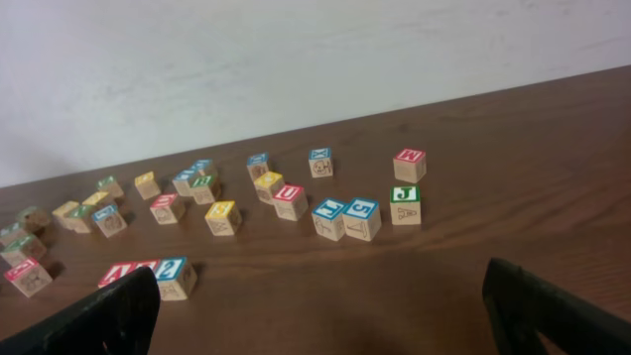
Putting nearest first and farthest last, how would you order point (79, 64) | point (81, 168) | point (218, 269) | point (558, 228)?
1. point (558, 228)
2. point (218, 269)
3. point (79, 64)
4. point (81, 168)

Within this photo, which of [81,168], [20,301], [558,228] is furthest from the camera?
[81,168]

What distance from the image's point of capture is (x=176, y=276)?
1.011ft

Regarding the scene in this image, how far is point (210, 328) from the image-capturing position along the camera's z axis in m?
0.29

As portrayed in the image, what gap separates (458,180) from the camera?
0.39m

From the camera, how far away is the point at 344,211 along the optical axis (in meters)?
0.34

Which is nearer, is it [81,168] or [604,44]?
[604,44]

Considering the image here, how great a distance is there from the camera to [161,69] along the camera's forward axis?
22.46 inches

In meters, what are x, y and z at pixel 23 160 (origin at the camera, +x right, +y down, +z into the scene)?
(-0.623, -0.037, 0.676)

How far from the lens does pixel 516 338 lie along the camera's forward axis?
0.08 metres

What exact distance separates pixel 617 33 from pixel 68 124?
100.0 cm

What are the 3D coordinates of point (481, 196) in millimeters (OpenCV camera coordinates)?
(183, 21, 355)

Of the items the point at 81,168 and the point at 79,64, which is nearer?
the point at 79,64

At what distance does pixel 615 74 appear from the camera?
1.743 feet

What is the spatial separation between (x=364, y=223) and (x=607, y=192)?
245mm

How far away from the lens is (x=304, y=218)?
39.1 centimetres

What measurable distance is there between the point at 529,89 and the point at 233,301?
1.900ft

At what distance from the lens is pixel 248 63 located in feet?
1.85

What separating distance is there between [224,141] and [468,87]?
18.56 inches

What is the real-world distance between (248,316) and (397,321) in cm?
13.1

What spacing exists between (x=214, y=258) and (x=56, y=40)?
50.3 cm

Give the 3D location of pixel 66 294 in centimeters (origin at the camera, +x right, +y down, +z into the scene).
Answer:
(-28.8, 13.5, 36.8)
